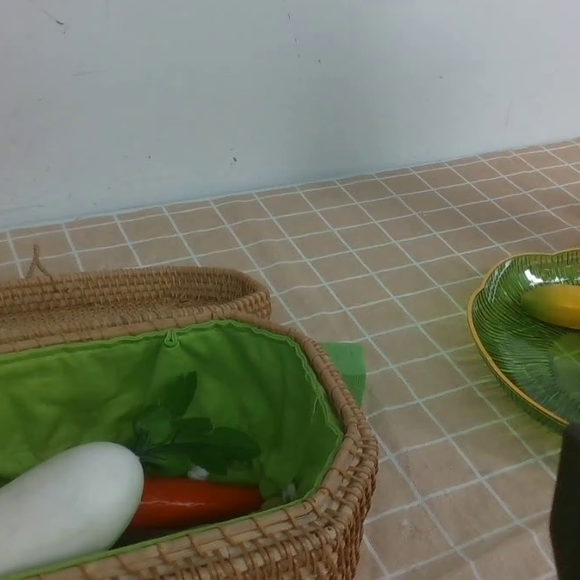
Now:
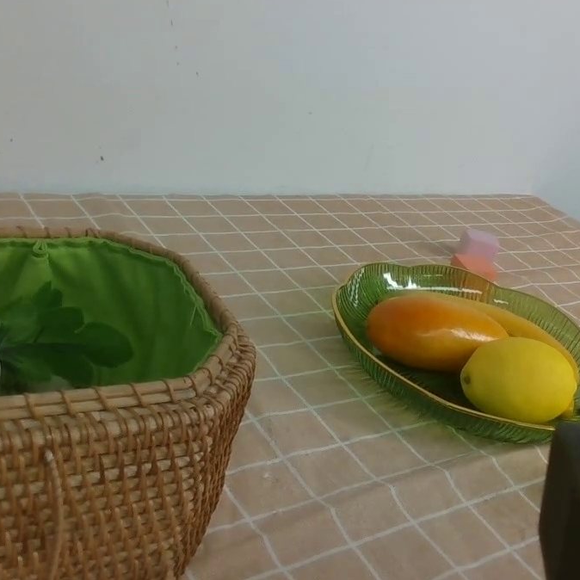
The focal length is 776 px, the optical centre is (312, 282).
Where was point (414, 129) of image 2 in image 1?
[559, 75]
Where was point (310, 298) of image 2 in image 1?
[447, 297]
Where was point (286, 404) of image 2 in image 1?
[423, 434]
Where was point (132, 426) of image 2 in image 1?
[258, 560]
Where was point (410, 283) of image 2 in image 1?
[554, 276]
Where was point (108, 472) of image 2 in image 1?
out of view
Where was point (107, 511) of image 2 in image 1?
out of view
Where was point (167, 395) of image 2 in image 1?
[288, 523]
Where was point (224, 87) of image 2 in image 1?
[348, 70]
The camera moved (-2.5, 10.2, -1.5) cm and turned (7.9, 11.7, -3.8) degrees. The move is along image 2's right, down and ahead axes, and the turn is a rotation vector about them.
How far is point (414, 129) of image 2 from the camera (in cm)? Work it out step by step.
In image 1: (559, 75)
Lens distortion: small
With the camera's turn undone = (559, 75) rotated by (-7.9, -11.7, 3.8) degrees = (398, 203)
Disparity in y = 203 - 129 = 74 px
Pixels from centre = 203 - 282 = -79 px
Depth = (focal length · move down - pixels from centre · move ahead) / disparity = (776 · 10.2 - (-79) · (-1.5)) / 74 = (7915.2 - 118.5) / 74 = 7796.7 / 74 = 105.4 cm
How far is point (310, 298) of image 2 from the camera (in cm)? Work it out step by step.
In image 1: (447, 297)
Lens distortion: small
With the camera's turn undone = (447, 297) rotated by (-7.9, -11.7, 3.8) degrees = (283, 408)
Disparity in y = 408 - 298 = 110 px
Pixels from centre = 408 - 282 = 126 px
Depth = (focal length · move down - pixels from centre · move ahead) / disparity = (776 · 10.2 - 126 · (-1.5)) / 110 = (7915.2 - (-189)) / 110 = 8104.2 / 110 = 73.7 cm
